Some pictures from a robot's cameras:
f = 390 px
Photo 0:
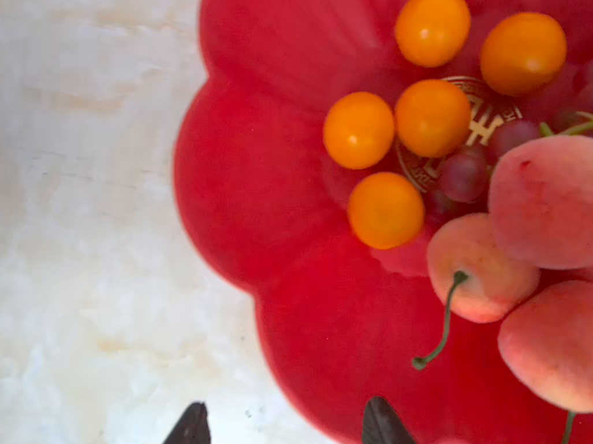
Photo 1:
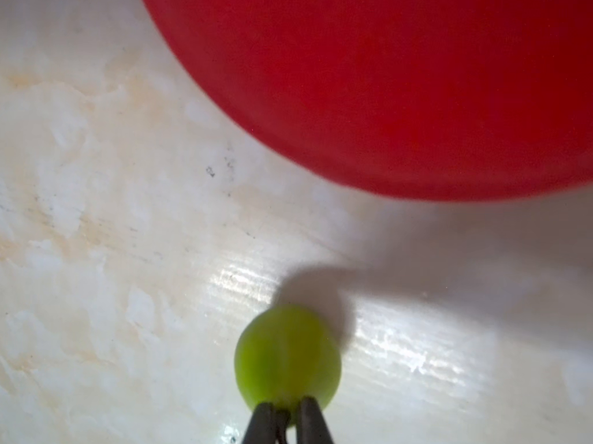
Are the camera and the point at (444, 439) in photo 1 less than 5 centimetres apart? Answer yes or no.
no
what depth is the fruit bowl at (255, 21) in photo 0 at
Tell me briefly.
Somewhere near 17.1 centimetres.
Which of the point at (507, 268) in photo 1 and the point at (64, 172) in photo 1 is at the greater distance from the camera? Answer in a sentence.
The point at (64, 172) in photo 1 is the more distant one.
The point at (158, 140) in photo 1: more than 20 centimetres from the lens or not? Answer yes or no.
no
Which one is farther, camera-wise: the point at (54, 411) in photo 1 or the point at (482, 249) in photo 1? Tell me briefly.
Looks like the point at (54, 411) in photo 1.
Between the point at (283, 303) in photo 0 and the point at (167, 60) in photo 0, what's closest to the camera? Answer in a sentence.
Pretty sure it's the point at (283, 303) in photo 0.
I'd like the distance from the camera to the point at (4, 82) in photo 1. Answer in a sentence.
It's 14.1 centimetres away.
